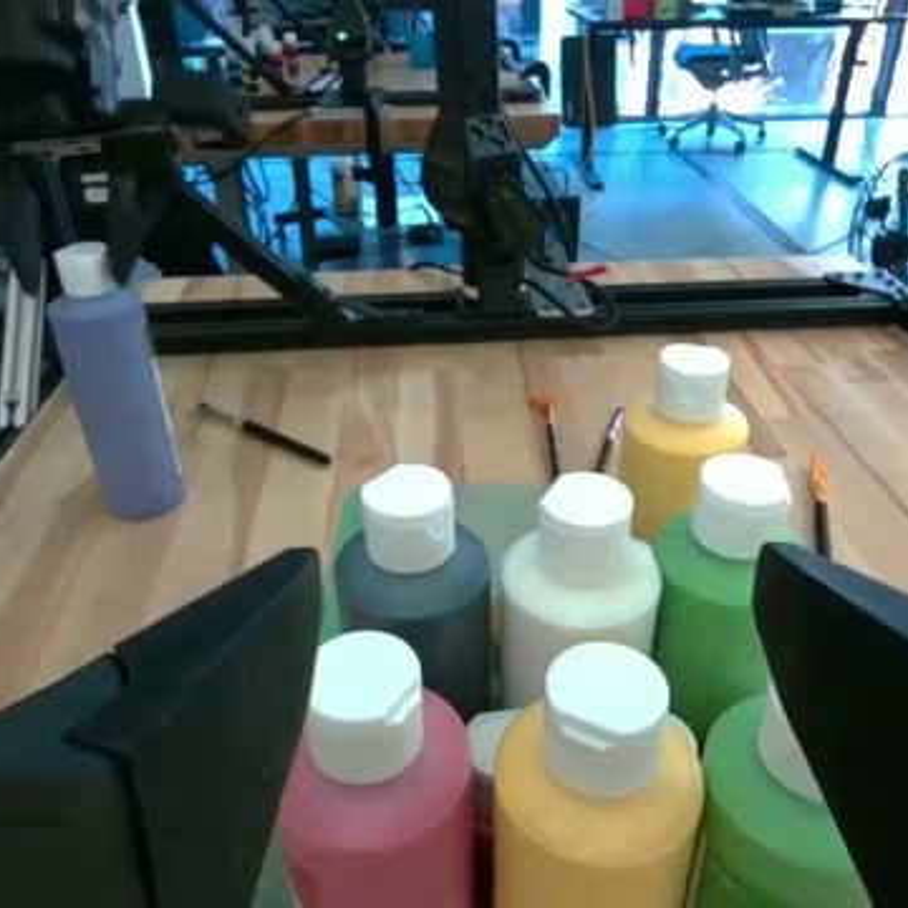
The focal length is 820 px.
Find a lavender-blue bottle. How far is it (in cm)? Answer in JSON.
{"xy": [94, 316], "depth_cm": 43.2}
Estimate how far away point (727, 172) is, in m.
4.302
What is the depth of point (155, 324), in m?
0.722
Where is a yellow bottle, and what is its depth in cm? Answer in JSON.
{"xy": [599, 773], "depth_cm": 17.5}
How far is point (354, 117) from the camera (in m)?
1.572
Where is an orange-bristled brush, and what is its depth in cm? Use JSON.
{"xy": [818, 462], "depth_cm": 54.2}
